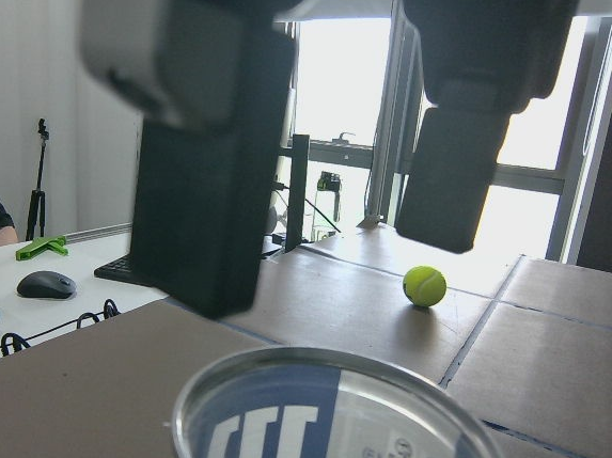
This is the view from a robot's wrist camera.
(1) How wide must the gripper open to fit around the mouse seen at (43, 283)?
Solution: My estimate is 5.7 cm.
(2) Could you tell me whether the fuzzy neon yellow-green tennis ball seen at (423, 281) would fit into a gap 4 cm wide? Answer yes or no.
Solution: No.
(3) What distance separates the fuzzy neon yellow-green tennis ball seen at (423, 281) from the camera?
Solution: Looks like 77.6 cm.
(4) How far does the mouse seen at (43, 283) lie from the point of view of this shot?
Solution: Roughly 96.0 cm.
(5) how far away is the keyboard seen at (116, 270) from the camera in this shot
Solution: The keyboard seen at (116, 270) sits about 109.0 cm away.
